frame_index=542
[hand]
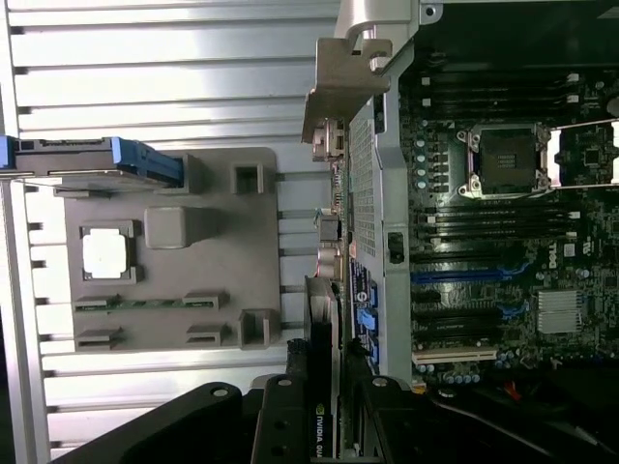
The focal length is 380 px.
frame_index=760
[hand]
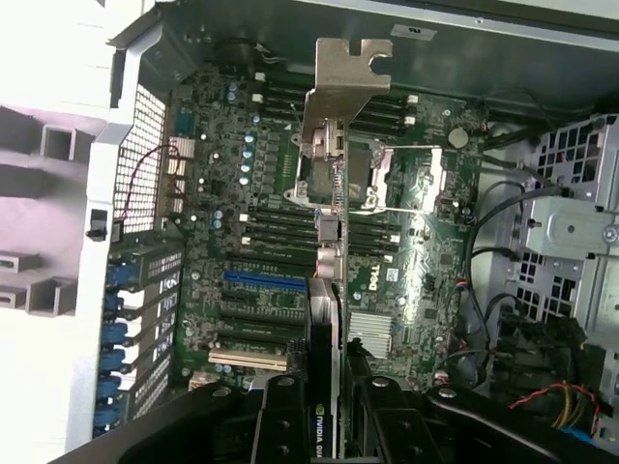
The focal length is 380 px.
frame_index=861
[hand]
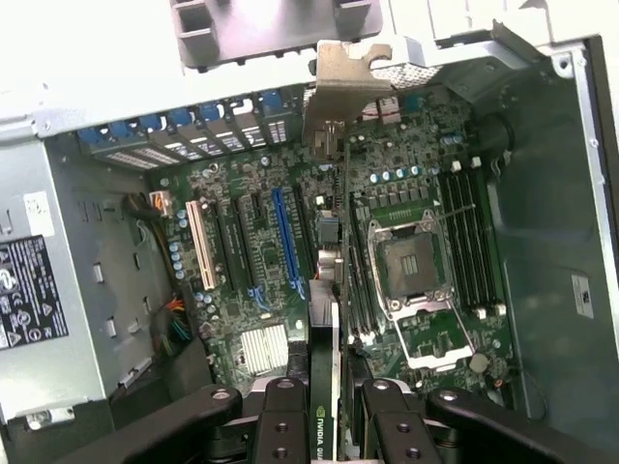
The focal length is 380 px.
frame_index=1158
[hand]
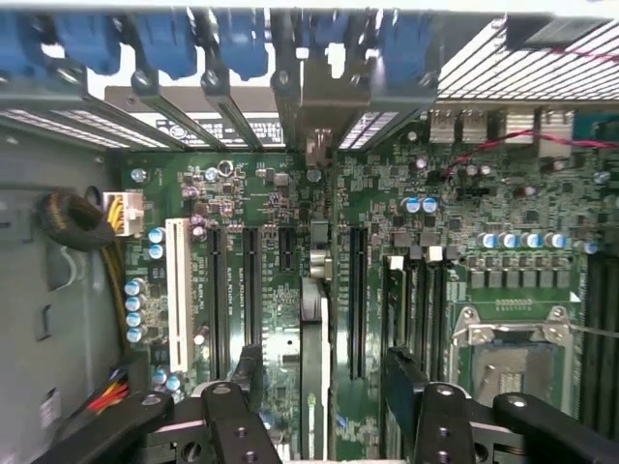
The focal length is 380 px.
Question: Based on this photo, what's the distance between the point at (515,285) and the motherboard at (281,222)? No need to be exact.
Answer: I get 6 inches.

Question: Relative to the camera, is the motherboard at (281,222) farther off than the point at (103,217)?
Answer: yes

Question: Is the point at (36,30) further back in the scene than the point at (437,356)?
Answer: no

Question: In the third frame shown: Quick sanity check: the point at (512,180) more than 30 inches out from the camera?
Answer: no

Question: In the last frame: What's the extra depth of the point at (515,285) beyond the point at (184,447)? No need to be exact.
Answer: About 5 inches.

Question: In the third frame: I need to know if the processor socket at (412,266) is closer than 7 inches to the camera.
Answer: no

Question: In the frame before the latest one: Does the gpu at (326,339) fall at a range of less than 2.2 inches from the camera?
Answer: no

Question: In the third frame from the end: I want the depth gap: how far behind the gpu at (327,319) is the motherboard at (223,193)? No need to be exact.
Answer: The motherboard at (223,193) sits 10 inches further back.

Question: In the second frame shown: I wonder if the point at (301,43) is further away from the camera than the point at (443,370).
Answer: no

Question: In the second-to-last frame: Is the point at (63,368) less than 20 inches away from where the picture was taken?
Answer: yes

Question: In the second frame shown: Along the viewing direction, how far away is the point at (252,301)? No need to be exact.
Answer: About 15 inches from the camera.

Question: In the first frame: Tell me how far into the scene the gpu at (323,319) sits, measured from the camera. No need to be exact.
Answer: 6 inches.

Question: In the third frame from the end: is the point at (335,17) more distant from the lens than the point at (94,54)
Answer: no

